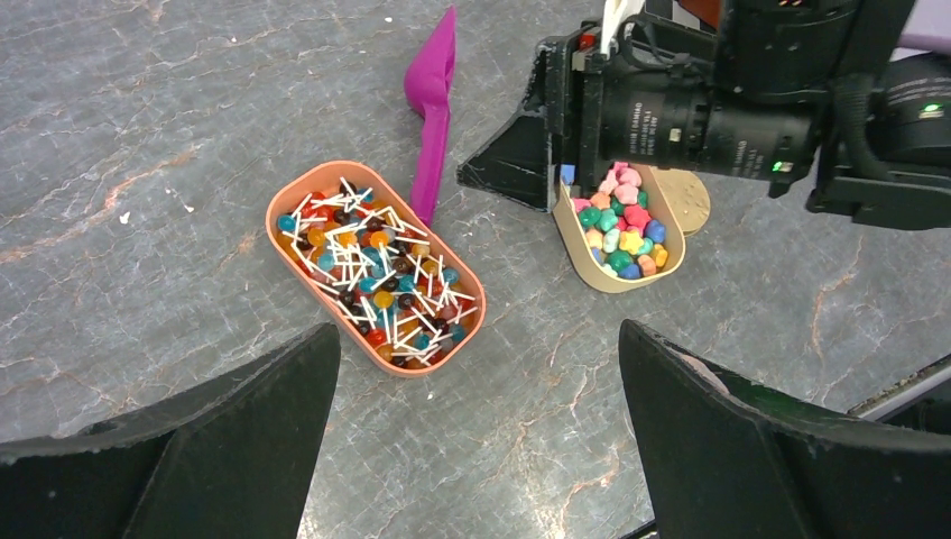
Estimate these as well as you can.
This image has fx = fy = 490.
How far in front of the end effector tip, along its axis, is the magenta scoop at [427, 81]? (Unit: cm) 33.4
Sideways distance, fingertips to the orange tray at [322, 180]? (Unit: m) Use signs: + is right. -0.133
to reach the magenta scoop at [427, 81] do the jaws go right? No
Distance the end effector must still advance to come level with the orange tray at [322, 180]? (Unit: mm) 240
